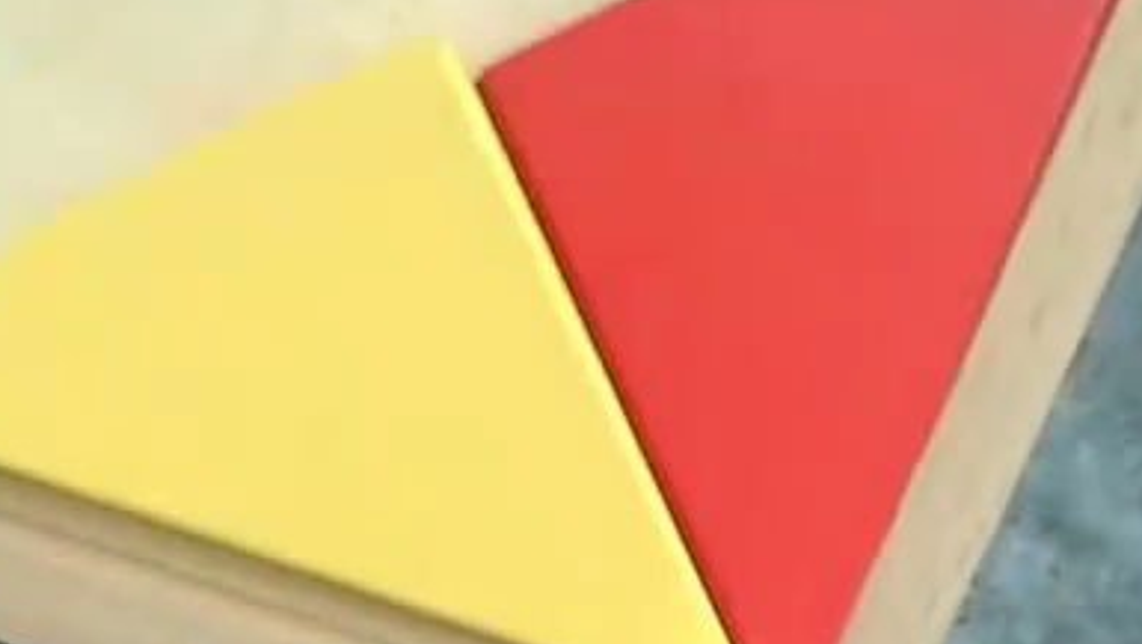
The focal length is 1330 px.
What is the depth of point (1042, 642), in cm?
13.8
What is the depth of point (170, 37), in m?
0.120
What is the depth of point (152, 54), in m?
0.120
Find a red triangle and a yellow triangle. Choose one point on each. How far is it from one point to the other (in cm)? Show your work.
Red triangle: pixel (778, 155), depth ≈ 11.9 cm
Yellow triangle: pixel (304, 348), depth ≈ 12.4 cm
Gap across the image ≈ 4.6 cm
Depth gap = 12.4 − 11.9 = 0.5 cm
Straight-line distance = √(gap across the image² + depth gap²) = √(4.6² + 0.5²) = 4.6 cm
